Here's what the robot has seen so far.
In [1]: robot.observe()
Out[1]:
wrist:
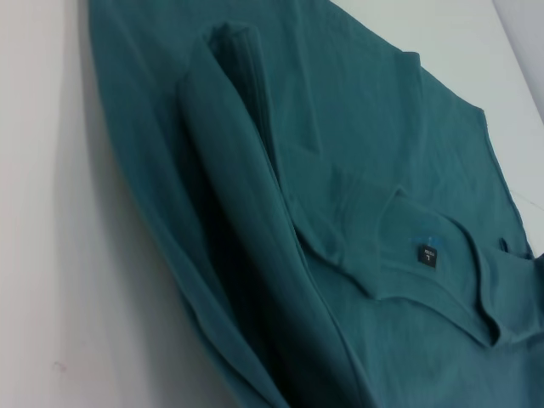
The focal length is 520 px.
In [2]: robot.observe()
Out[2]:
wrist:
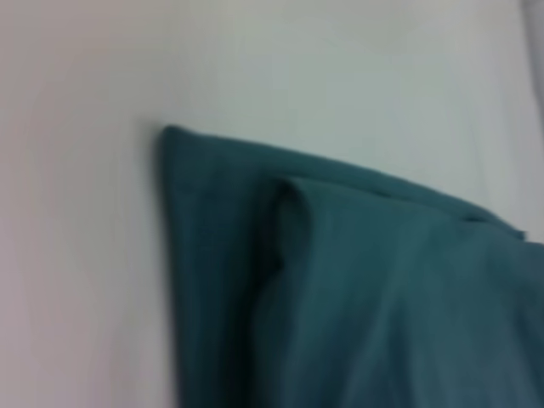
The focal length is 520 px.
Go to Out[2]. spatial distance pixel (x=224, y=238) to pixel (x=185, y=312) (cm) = 3
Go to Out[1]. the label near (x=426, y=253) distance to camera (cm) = 37
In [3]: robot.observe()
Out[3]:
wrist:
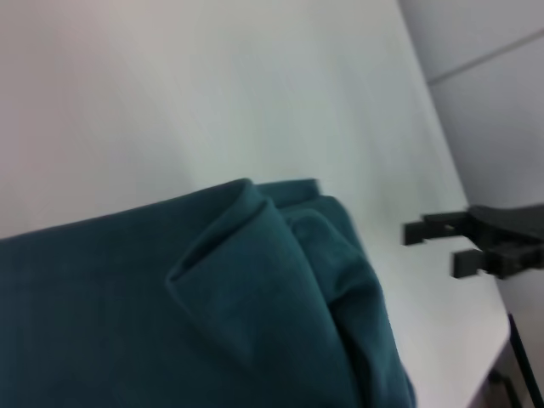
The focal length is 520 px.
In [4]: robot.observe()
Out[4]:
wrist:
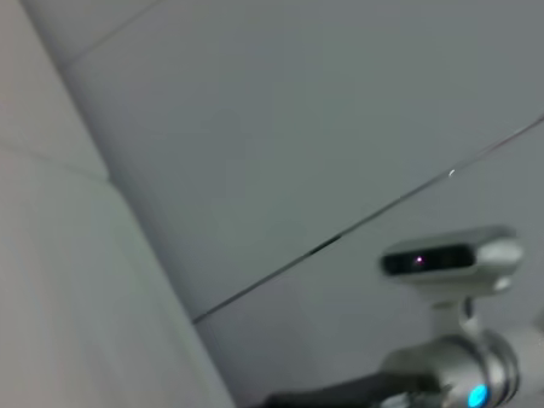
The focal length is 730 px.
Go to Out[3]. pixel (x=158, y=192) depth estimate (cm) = 33
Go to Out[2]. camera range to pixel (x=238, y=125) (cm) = 22
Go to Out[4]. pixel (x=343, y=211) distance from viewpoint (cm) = 85
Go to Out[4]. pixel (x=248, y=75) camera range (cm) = 90
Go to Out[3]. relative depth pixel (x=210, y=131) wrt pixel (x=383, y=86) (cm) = -26
